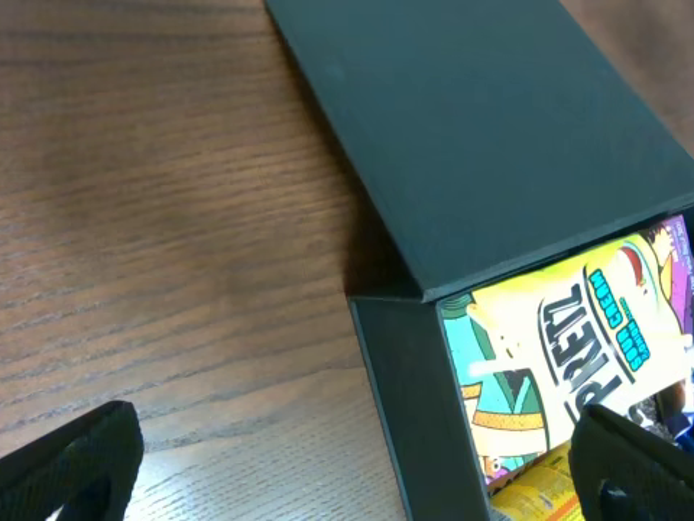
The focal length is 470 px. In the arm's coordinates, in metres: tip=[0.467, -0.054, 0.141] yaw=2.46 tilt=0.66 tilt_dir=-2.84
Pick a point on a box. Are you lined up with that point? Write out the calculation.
Box: at (519, 164)
Going straight down, the gripper lands at: (230, 349)
Error right in the image: about 0.122 m
Error up in the image: about 0.090 m
Image right, in the arm's axes = (cos(yaw), sin(yaw)) = (cos(2.46), sin(2.46)) = (-0.777, 0.630)
Image up, in the arm's axes = (-sin(yaw), cos(yaw)) = (-0.630, -0.777)
Move = error right * image right + error up * image up = 0.122 * (-0.777, 0.630) + 0.090 * (-0.630, -0.777) = (-0.151, 0.007) m
New position = tip + move = (0.467, -0.054) + (-0.151, 0.007) = (0.316, -0.047) m
Length of the move = sqrt((-0.151)^2 + 0.007^2) = 0.151 m
Lined up (within 0.02 m)? 0.151 >= 0.02, so no
